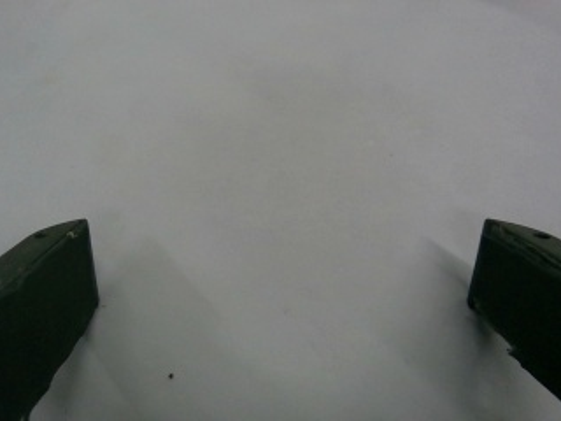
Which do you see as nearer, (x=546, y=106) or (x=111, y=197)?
(x=111, y=197)

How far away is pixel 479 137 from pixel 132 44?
120mm

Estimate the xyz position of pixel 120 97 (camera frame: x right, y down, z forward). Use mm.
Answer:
(-53, -37, 121)

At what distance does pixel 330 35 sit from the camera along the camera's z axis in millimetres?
138

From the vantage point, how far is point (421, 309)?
0.098m

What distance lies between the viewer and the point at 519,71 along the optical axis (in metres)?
0.136

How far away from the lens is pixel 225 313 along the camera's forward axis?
9.4 centimetres

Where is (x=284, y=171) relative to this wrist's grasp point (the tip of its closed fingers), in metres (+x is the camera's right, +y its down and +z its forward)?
(0.002, -0.018, 0.000)

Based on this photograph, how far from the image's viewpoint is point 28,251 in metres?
0.065

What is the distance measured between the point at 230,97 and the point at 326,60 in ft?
0.121

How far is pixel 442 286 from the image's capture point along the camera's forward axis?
0.332ft

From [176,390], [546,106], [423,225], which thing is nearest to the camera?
[176,390]

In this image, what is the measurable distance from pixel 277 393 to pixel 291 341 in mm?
12

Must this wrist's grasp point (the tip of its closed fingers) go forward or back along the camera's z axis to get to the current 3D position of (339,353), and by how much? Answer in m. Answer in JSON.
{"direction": "back", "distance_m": 0.021}

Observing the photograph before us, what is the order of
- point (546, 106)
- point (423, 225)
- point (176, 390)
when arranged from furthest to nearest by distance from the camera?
point (546, 106) > point (423, 225) > point (176, 390)

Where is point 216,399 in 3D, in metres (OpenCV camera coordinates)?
(-0.015, 0.043, 0.086)

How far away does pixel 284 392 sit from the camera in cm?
8.8

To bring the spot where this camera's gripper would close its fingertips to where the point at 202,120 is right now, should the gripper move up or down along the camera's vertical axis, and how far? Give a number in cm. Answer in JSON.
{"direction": "up", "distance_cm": 3.5}

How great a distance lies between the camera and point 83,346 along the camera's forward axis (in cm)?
8.8

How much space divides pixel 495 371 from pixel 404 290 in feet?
0.087

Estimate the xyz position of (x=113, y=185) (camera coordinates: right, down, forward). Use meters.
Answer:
(-0.049, -0.007, 0.107)

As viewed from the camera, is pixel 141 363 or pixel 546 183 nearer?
pixel 141 363

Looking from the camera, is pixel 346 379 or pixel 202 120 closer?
pixel 346 379

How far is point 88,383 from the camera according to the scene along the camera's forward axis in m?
0.084

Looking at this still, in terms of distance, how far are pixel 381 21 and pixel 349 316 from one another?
0.108 meters

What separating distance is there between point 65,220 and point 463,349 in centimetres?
10.8

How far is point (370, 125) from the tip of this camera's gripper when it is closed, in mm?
45
